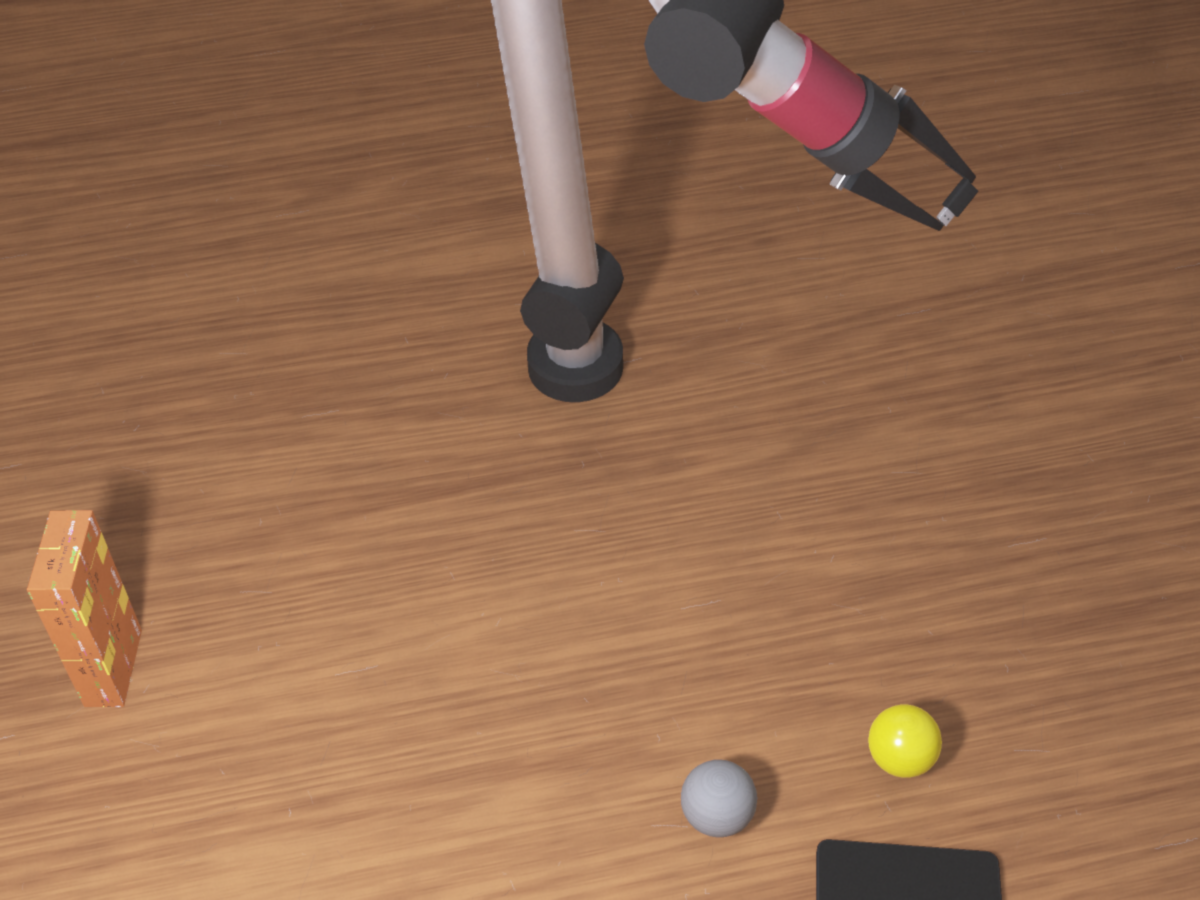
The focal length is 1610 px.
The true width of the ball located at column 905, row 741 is 0.06 m.
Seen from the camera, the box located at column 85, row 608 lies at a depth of 1.41 m.
